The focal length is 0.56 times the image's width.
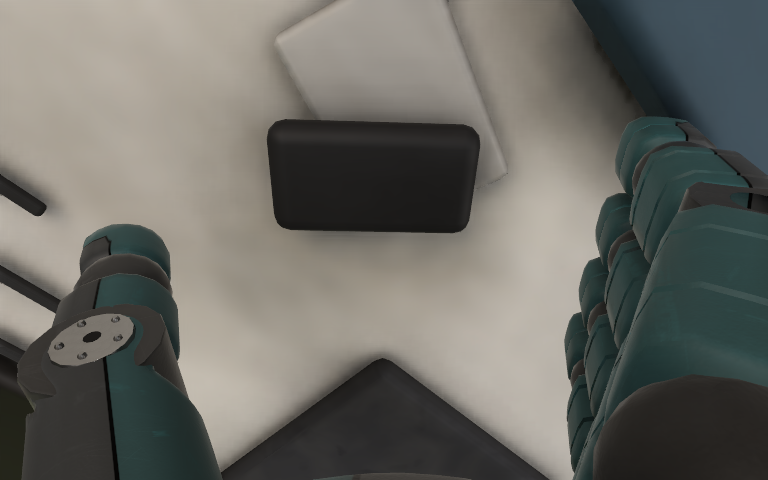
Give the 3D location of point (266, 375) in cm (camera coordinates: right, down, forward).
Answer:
(-7.5, 8.7, 28.3)

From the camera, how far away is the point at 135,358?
10.4 cm

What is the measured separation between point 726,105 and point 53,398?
8.35 inches

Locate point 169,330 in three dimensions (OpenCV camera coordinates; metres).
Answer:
(-0.062, 0.026, 0.127)

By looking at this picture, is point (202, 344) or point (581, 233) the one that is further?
point (202, 344)

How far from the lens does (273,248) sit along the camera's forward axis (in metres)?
0.236

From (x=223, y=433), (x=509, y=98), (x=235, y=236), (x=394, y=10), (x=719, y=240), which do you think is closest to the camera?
(x=719, y=240)

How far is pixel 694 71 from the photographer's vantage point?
0.477 ft

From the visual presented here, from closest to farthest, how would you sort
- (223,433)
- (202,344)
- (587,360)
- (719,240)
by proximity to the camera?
(719,240) < (587,360) < (202,344) < (223,433)

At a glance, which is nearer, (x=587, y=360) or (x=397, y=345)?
(x=587, y=360)

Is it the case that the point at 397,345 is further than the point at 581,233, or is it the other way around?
the point at 397,345

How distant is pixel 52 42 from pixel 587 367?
0.244 meters

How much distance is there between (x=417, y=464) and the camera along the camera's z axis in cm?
30.4

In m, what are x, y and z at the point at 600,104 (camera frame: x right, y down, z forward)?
(0.099, -0.062, 0.202)

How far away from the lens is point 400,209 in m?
0.193

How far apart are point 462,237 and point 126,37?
17.8cm

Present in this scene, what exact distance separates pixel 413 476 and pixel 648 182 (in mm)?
105

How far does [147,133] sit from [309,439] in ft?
0.679

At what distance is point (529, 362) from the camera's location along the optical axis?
283 mm

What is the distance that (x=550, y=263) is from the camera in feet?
0.804

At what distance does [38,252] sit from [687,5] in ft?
0.995

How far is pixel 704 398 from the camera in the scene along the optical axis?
0.046m

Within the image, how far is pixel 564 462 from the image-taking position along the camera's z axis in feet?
1.104
